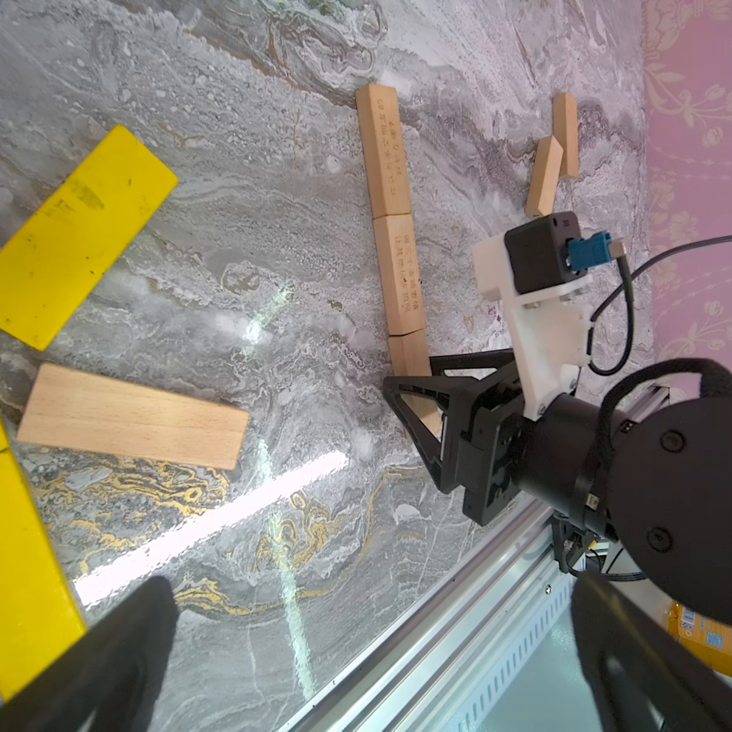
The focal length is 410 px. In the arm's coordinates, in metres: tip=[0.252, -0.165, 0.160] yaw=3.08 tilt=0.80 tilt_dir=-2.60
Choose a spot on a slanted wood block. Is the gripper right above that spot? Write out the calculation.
Slanted wood block: pixel (393, 227)
Where the gripper would land: (195, 461)
Offset right in the picture ≈ 0.129 m
Offset up in the picture ≈ 0.124 m
Picture right, in the arm's axes = (cos(yaw), sin(yaw)) = (cos(3.08), sin(3.08)) = (-0.998, 0.062)
Picture up, in the arm's axes = (-sin(yaw), cos(yaw)) = (-0.062, -0.998)
Move = offset right × picture right + offset up × picture up = 0.129 × (-0.998, 0.062) + 0.124 × (-0.062, -0.998) = (-0.136, -0.116) m
Goal = tip + move = (0.252, -0.165) + (-0.136, -0.116) = (0.116, -0.281) m
Distance to move = √((-0.136)² + (-0.116)²) = 0.179 m
Lined up (within 0.02 m)? 0.179 ≥ 0.02, so no
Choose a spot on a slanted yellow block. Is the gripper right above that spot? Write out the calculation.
Slanted yellow block: pixel (39, 278)
Where the gripper would land: (195, 461)
Offset right in the picture ≈ -0.056 m
Offset up in the picture ≈ 0.078 m
Picture right, in the arm's axes = (cos(yaw), sin(yaw)) = (cos(3.08), sin(3.08)) = (-0.998, 0.062)
Picture up, in the arm's axes = (-sin(yaw), cos(yaw)) = (-0.062, -0.998)
Move = offset right × picture right + offset up × picture up = -0.056 × (-0.998, 0.062) + 0.078 × (-0.062, -0.998) = (0.051, -0.081) m
Goal = tip + move = (0.252, -0.165) + (0.051, -0.081) = (0.303, -0.246) m
Distance to move = √(0.051² + (-0.081)²) = 0.096 m
Lined up (within 0.02 m)? 0.096 ≥ 0.02, so no
